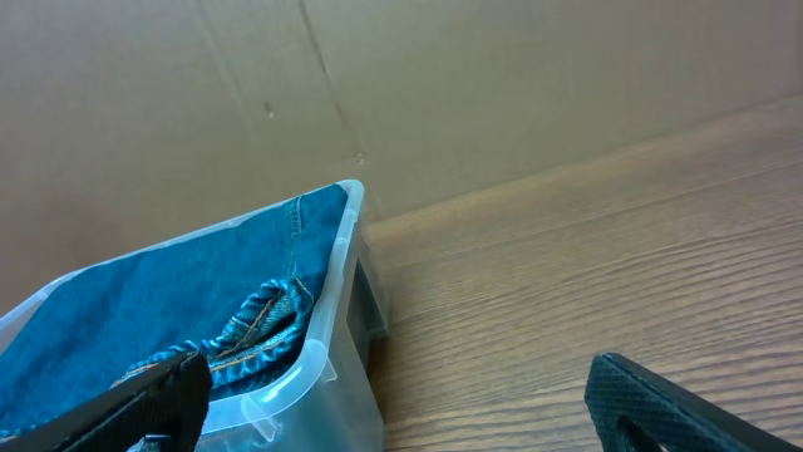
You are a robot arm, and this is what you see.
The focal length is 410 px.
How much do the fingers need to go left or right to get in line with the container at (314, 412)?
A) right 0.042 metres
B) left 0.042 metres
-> B
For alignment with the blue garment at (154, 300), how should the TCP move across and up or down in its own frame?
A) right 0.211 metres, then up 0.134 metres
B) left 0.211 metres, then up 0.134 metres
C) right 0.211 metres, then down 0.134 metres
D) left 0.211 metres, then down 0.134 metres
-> D
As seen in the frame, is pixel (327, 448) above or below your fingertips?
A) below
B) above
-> A
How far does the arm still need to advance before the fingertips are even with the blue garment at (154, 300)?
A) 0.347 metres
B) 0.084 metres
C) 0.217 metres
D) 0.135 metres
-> C
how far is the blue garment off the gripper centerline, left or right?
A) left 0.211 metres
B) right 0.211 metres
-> A
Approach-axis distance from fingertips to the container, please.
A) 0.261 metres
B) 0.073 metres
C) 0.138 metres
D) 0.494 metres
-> B
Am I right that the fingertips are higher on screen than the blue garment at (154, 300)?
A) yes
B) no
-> B
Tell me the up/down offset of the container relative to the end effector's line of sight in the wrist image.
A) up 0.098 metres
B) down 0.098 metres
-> B
